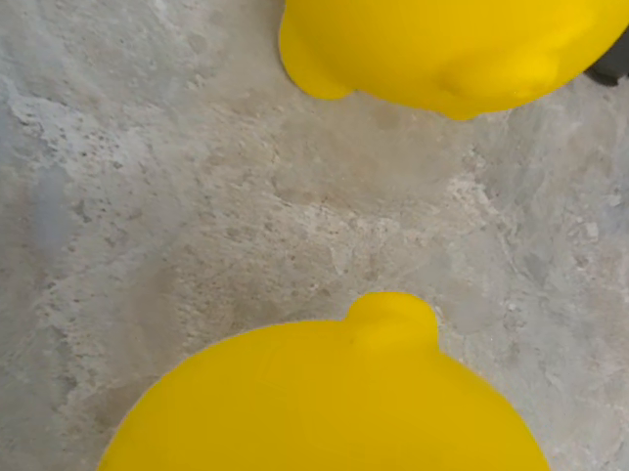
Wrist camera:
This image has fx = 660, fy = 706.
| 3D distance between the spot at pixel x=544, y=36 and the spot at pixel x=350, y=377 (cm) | 8.0 |
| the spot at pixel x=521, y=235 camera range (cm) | 21.9 |
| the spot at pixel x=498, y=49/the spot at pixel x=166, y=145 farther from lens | spot at pixel x=166, y=145 |
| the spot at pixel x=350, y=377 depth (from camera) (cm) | 11.1 |
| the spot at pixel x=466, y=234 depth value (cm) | 21.3 |
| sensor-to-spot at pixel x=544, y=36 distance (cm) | 13.9 |
